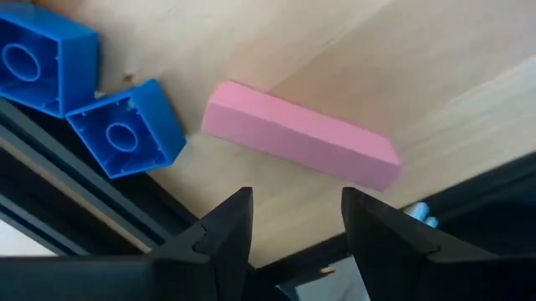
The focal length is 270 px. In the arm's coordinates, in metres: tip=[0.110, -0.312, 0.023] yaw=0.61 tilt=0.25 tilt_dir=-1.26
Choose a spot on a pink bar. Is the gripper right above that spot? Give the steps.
Pink bar: pixel (299, 144)
Spot straight below the gripper: (295, 163)
Gap right in the picture: about 0.000 m
Gap up in the picture: about 0.022 m
Picture right, in the arm's axes = (cos(yaw), sin(yaw)) = (cos(0.61), sin(0.61)) = (0.820, 0.573)
Picture up, in the arm's axes = (-sin(yaw), cos(yaw)) = (-0.573, 0.820)
Move = gap right * picture right + gap up * picture up = 0.000 * (0.820, 0.573) + 0.022 * (-0.573, 0.820) = (-0.013, 0.018) m
New position = tip + move = (0.110, -0.312) + (-0.013, 0.018) = (0.097, -0.294) m
Distance to move = sqrt((-0.013)^2 + 0.018^2) = 0.022 m
Lined up (within 0.02 m)? 0.022 >= 0.02, so no
